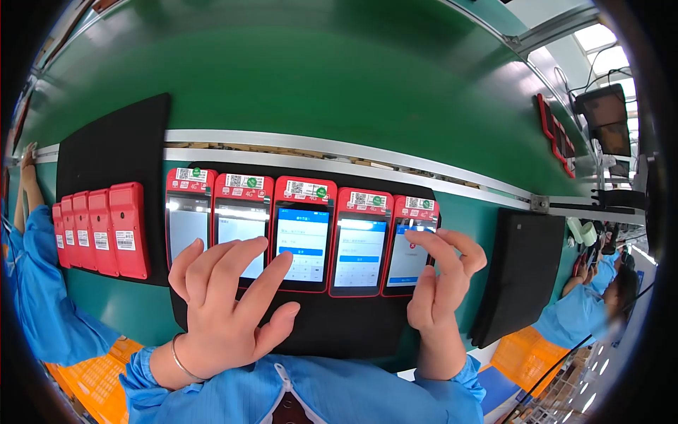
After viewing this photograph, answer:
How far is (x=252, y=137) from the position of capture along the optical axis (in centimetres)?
23.3

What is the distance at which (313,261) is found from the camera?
21.7 centimetres

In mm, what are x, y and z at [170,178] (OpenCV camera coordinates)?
(-173, -32, 183)

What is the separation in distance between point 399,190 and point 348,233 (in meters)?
0.079

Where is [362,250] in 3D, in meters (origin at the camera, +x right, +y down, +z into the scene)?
(0.032, 0.044, 0.223)

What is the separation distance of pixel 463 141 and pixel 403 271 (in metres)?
0.466

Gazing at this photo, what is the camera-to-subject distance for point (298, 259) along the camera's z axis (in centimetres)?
21.4

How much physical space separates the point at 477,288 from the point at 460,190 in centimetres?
18.0

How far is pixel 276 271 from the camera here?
0.162 m

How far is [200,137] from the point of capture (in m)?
0.218

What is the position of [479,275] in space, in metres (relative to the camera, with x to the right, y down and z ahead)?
(0.254, 0.116, 0.298)

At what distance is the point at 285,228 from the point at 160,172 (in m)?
0.178

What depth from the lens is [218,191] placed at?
0.194m

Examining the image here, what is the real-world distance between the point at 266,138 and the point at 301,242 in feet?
0.415

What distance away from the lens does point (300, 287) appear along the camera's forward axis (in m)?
0.217

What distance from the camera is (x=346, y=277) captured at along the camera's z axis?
0.731 ft

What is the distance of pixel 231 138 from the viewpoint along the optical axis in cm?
22.8
